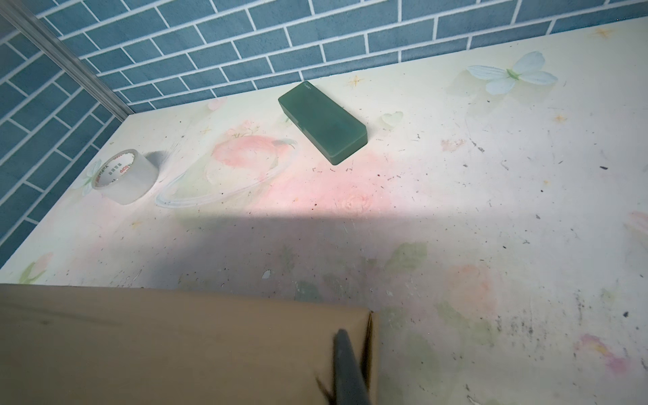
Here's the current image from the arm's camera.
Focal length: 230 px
- Would tapping the white tape roll from the left move it closer to the middle of the image?
- yes
- Taking max over x of the image's centre point and the white tape roll, which would be picked, the object or the centre?
- the centre
